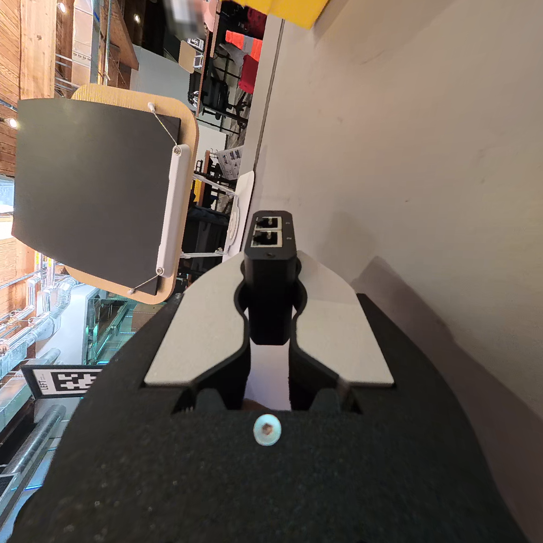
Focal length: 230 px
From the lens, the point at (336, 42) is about 20.9 centimetres away.
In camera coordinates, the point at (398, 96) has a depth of 13.4 centimetres.
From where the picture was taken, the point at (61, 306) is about 423.8 centimetres away.
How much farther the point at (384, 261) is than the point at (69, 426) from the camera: 7.3 centimetres.
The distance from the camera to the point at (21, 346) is 346.6 centimetres.
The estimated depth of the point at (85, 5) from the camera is 370.8 centimetres.
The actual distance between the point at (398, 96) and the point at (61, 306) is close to 576.3 centimetres.
